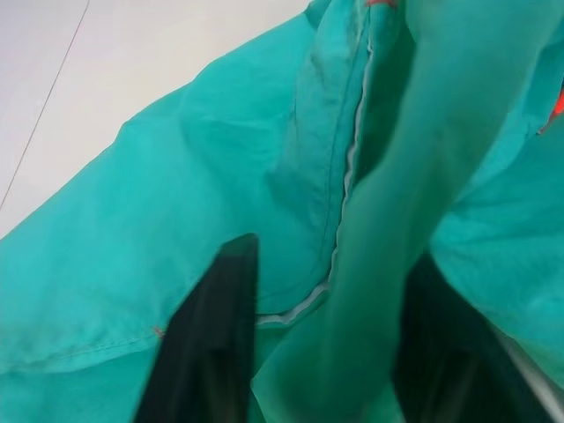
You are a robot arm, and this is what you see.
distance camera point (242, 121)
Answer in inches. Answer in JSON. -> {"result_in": 5.9}
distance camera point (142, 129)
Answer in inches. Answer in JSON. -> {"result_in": 6.8}
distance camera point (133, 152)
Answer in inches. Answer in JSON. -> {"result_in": 6.6}
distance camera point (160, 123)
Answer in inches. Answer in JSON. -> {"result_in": 6.5}
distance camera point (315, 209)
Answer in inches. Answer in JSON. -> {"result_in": 4.3}
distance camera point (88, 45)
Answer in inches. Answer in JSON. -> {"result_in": 10.3}
